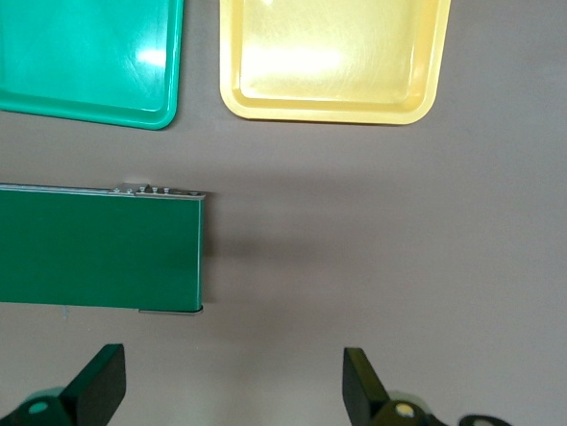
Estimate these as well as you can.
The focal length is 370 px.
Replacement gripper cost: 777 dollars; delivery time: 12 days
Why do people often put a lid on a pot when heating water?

A lid keeps the heat in, so the water boils faster.

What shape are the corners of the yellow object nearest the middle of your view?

Its corners are rounded.

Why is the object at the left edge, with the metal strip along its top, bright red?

It's dark green, not red.

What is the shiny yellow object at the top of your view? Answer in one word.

Tray

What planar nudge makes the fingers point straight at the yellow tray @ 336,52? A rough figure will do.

Jog 11 centimeters to the right and 23 centimeters up.

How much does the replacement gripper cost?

The replacement gripper costs 777 dollars.

